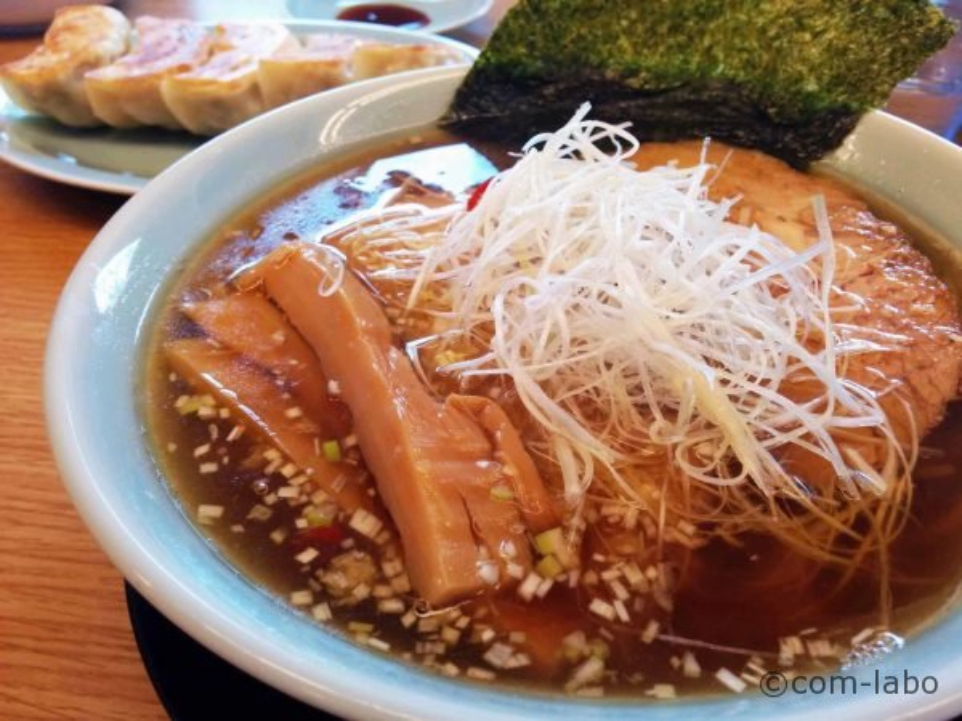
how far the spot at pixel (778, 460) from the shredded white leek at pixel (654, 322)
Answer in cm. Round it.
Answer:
3 cm
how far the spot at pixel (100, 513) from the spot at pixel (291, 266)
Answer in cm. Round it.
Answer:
7 cm
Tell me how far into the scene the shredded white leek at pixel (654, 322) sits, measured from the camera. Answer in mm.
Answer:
220 mm
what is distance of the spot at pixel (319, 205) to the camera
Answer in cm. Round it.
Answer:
28 cm
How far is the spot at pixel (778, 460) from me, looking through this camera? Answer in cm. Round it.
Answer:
22 cm
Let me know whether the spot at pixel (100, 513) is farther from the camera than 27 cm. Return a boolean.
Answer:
False
